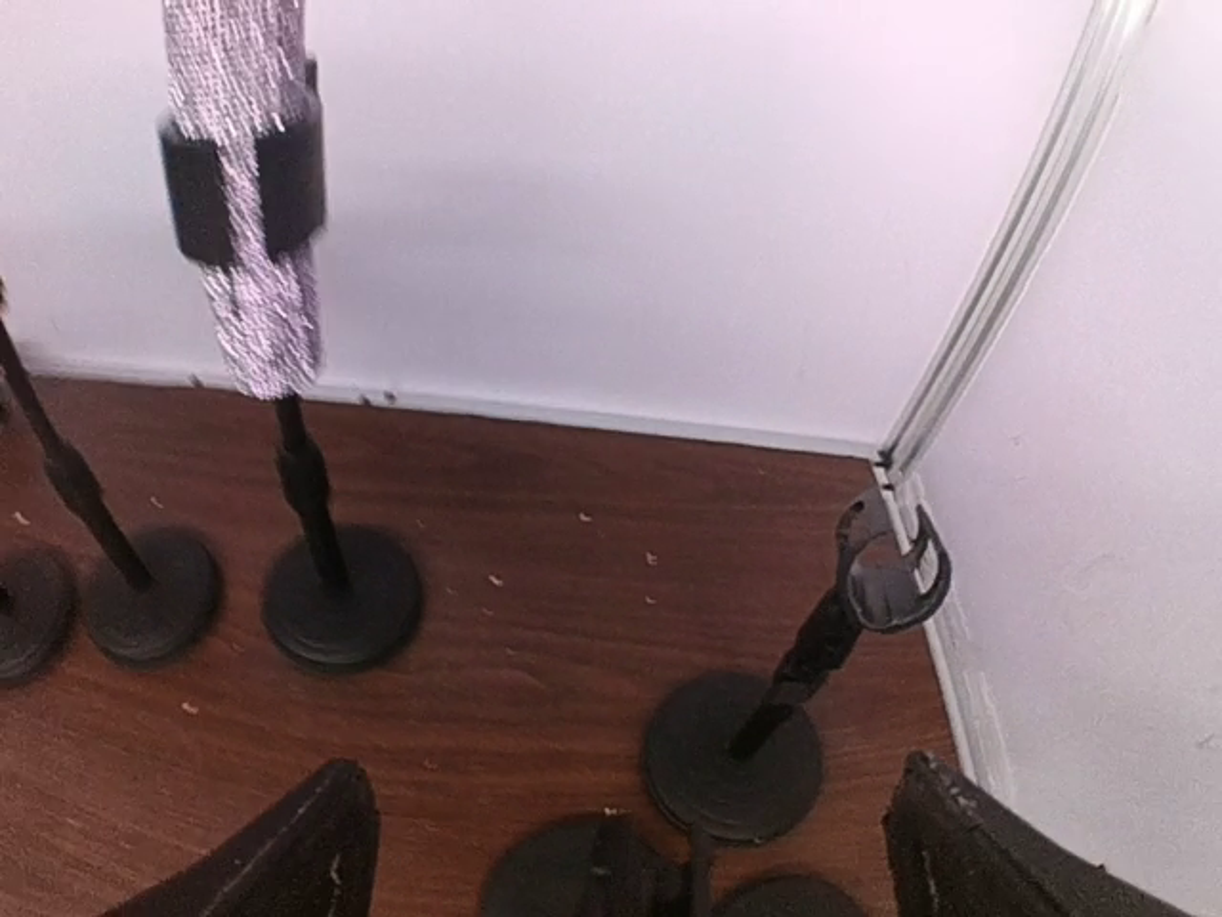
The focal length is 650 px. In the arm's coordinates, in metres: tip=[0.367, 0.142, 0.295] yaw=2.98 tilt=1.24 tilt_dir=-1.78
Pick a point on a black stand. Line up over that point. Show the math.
Black stand: at (340, 593)
Going straight down, the gripper lands: below the picture
Gap right in the picture ≈ -0.150 m
Gap up in the picture ≈ 0.189 m
Picture right, in the arm's axes = (cos(yaw), sin(yaw)) = (cos(2.98), sin(2.98)) = (-0.987, 0.161)
Picture up, in the arm's axes = (-sin(yaw), cos(yaw)) = (-0.161, -0.987)
Move = gap right × picture right + gap up × picture up = -0.150 × (-0.987, 0.161) + 0.189 × (-0.161, -0.987) = (0.118, -0.211) m
New position = tip + move = (0.367, 0.142) + (0.118, -0.211) = (0.485, -0.069) m
Distance to move = √(0.118² + (-0.211)²) = 0.242 m
Lined up to begin with (within 0.02 m)? 0.242 ≥ 0.02, so no
